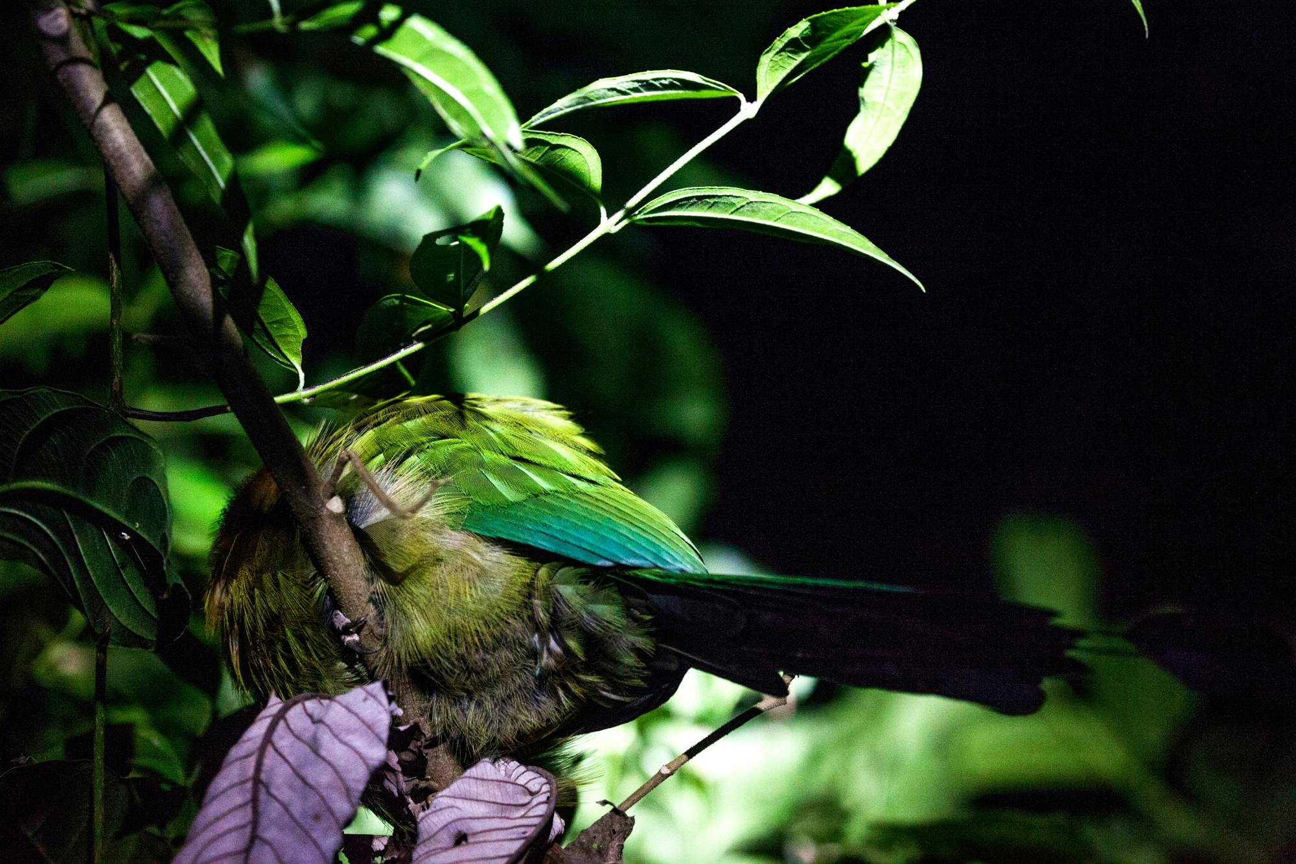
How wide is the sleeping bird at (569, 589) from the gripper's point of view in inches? 4.2 in
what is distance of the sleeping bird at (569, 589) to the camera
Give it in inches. 18.6 in
